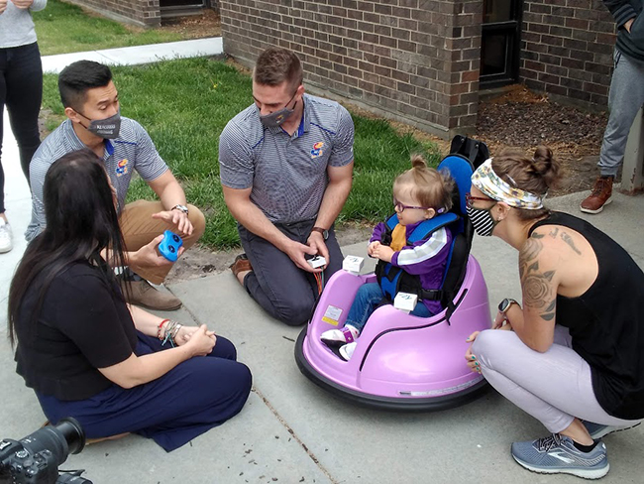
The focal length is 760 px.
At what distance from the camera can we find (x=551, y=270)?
100 inches

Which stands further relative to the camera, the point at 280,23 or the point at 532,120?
the point at 280,23

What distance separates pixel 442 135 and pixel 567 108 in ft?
5.62

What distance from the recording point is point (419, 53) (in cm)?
696

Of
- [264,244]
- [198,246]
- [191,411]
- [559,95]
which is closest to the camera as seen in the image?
[191,411]

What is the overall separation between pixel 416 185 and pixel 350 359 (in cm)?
80

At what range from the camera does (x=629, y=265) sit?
264 centimetres

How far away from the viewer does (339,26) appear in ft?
26.4

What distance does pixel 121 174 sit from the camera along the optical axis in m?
3.92

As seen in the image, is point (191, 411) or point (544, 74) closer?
point (191, 411)

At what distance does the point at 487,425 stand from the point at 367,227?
88.3 inches

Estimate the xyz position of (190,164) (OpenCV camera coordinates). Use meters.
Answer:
(-1.06, -0.63, 6.10)

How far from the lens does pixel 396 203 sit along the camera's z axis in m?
3.39

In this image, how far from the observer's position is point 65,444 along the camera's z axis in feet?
6.71

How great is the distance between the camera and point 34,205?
145 inches

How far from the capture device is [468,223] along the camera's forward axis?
10.9 ft

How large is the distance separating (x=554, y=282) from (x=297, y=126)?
1.87m

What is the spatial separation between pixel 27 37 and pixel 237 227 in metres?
1.80

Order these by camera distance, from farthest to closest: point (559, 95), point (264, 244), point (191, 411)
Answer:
1. point (559, 95)
2. point (264, 244)
3. point (191, 411)

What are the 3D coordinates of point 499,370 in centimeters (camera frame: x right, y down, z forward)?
(66, 48, 282)

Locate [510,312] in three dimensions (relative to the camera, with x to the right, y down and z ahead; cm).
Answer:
(72, 27, 288)

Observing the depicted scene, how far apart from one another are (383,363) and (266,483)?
676 mm

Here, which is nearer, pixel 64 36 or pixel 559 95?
pixel 559 95
